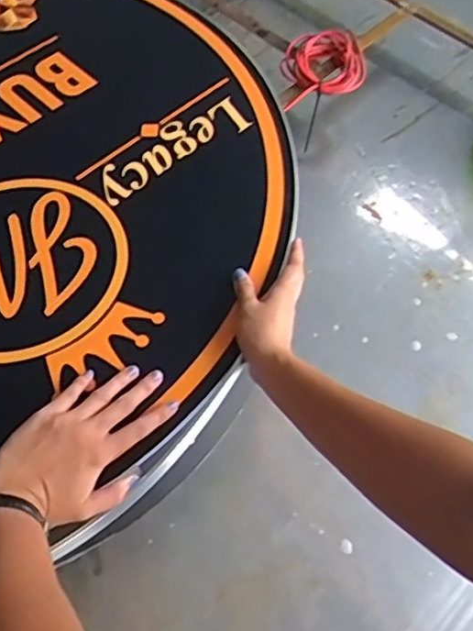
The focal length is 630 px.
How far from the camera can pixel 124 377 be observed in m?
0.603

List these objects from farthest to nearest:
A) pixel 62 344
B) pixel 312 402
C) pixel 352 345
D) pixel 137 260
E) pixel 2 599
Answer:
pixel 352 345 > pixel 137 260 > pixel 62 344 > pixel 312 402 > pixel 2 599

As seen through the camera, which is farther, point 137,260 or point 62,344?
point 137,260

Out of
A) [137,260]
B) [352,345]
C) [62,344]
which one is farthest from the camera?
[352,345]

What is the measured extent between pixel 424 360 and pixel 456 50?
0.644 m

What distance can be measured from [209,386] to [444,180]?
1.873ft

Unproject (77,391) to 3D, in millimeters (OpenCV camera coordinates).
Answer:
(-146, 69, 586)

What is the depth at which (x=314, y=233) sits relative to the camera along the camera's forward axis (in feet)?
2.922

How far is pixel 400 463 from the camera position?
0.460 metres

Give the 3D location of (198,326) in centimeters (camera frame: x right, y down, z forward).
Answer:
(-3.9, 1.1, 65.1)

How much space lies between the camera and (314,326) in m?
0.825

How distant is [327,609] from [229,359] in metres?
0.279

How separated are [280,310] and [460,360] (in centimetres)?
30.8

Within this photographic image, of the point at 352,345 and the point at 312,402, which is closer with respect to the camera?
the point at 312,402

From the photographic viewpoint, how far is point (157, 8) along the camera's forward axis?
93.5 centimetres

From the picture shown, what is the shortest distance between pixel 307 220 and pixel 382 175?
0.548ft

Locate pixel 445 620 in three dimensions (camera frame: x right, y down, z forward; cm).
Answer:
(21.7, 31.4, 64.7)

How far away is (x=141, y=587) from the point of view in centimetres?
66.8

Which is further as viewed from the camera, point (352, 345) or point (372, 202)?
point (372, 202)

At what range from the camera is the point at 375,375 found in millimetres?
797

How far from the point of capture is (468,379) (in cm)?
78.3

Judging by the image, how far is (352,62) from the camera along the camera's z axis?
980mm

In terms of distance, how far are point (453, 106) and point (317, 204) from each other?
34.7 cm
